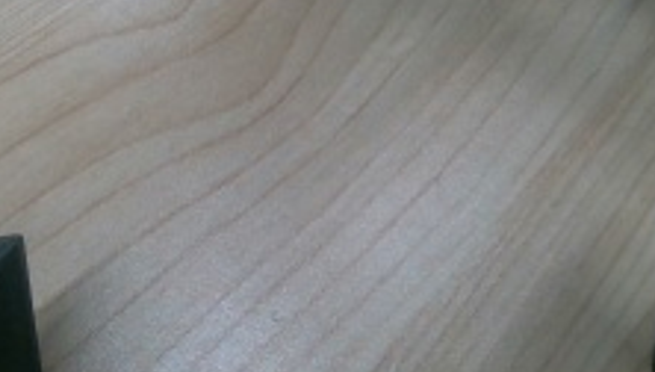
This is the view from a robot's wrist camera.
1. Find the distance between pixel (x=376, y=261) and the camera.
10.5 centimeters
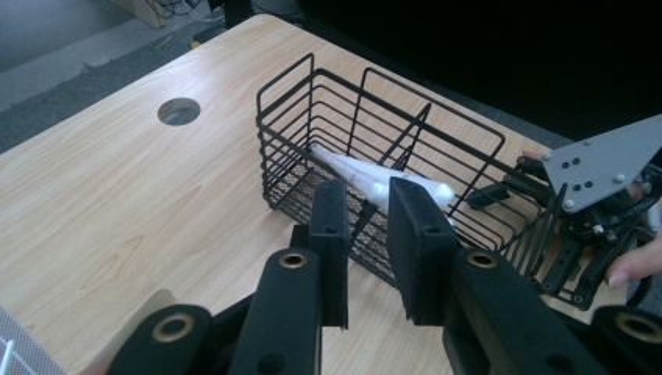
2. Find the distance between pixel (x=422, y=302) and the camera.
7.9 centimeters
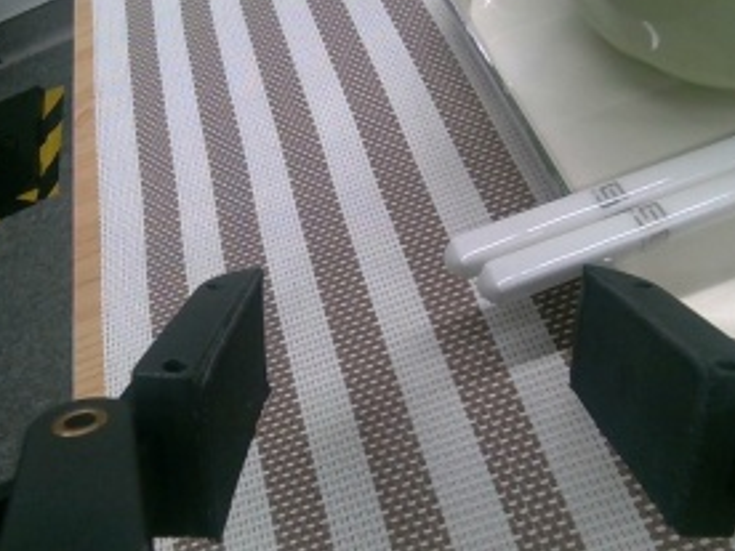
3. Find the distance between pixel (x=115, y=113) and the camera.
19.7 centimeters
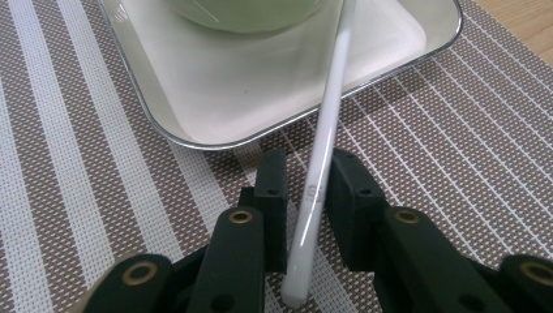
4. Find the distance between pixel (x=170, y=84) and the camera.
13.0 centimeters
